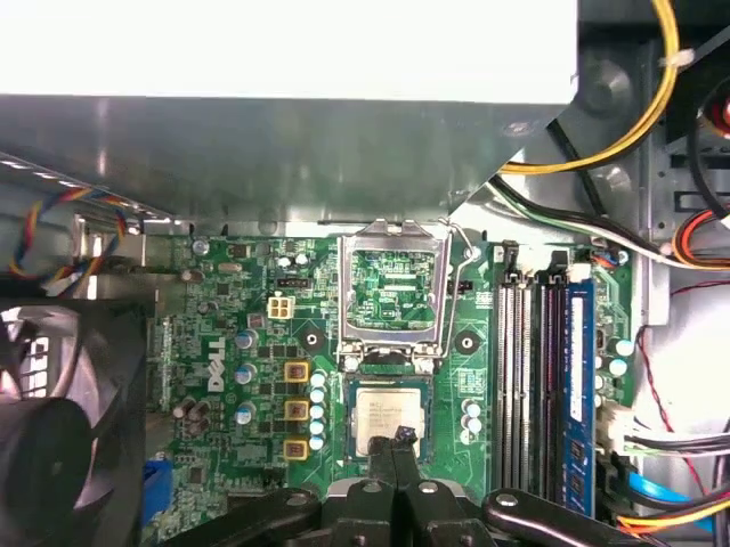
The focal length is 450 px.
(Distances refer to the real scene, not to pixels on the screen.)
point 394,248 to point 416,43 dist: 13.2 centimeters
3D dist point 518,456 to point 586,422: 4.1 centimeters
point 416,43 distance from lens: 8.0 centimeters
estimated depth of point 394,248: 20.9 centimeters
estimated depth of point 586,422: 18.8 centimeters
